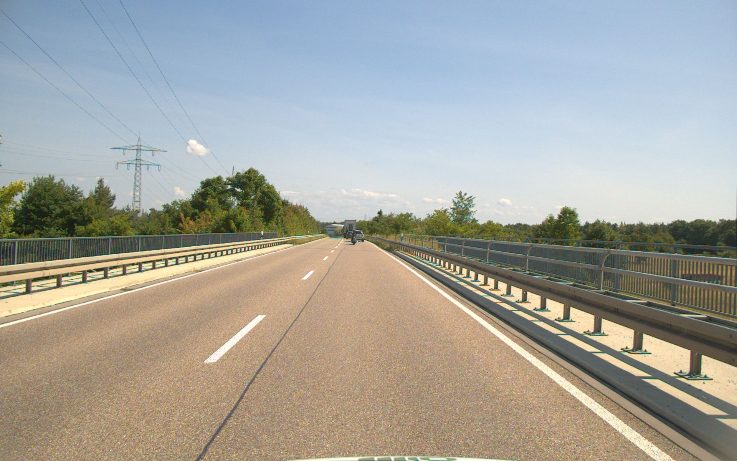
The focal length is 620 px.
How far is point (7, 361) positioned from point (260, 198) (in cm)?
7102

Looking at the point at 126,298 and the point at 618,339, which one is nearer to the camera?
the point at 618,339

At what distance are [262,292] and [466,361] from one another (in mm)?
8415

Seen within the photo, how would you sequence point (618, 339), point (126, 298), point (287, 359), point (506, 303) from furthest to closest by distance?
point (126, 298) > point (506, 303) > point (618, 339) > point (287, 359)

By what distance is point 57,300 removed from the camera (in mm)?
12198

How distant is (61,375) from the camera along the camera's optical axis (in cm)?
633

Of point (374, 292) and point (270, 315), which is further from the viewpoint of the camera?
point (374, 292)

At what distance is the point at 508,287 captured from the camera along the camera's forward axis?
14.5 m

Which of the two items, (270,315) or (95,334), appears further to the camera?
(270,315)

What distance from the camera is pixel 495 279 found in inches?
615

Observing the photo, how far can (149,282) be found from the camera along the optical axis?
17143mm

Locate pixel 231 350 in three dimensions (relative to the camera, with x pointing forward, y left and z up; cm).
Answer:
(772, 179, -148)

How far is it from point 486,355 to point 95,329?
19.0ft

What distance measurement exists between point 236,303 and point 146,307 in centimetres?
172

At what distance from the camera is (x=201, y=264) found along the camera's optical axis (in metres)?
23.7

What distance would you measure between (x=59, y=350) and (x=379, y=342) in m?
4.05

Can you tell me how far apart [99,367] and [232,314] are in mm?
4124

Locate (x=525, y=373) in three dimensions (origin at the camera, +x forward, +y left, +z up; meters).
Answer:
(6.58, -1.60, -1.48)

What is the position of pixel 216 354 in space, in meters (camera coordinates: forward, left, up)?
(7.46, 1.90, -1.47)

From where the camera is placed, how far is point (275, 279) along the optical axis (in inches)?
724

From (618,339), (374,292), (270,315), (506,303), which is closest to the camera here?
(618,339)

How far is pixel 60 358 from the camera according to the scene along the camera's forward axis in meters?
7.19

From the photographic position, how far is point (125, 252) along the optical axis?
1728 cm
